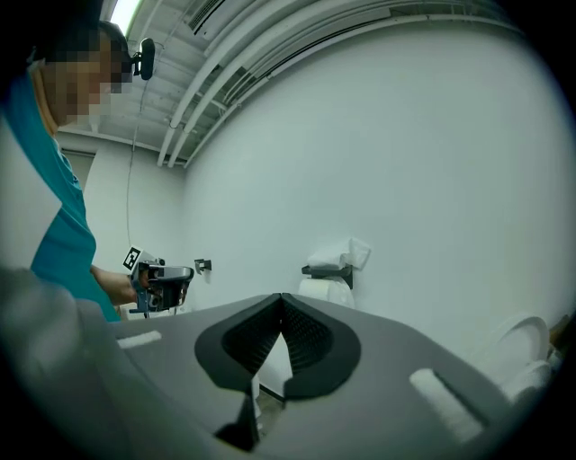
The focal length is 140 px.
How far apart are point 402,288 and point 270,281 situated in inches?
23.17

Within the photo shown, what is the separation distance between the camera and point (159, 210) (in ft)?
5.134

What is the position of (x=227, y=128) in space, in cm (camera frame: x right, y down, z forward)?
(-61.7, -103.2, 119.1)

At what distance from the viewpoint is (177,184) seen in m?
1.842

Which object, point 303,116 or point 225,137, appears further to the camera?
point 225,137

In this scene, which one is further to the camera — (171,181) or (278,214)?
(171,181)

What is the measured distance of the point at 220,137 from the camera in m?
1.244

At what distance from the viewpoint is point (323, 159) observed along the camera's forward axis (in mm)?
567

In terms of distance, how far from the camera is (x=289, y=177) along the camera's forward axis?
671mm

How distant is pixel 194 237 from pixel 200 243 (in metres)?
0.184

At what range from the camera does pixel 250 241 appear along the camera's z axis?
0.803 metres

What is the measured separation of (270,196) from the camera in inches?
29.04

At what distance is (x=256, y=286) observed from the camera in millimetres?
742

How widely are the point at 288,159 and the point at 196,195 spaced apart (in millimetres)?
1331

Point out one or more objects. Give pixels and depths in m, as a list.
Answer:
- holder [325,273]: 0.444 m

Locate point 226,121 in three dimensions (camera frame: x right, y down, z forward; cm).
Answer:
(-66.6, -116.8, 123.8)

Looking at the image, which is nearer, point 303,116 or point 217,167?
point 303,116

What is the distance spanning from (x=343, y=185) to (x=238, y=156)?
846 mm
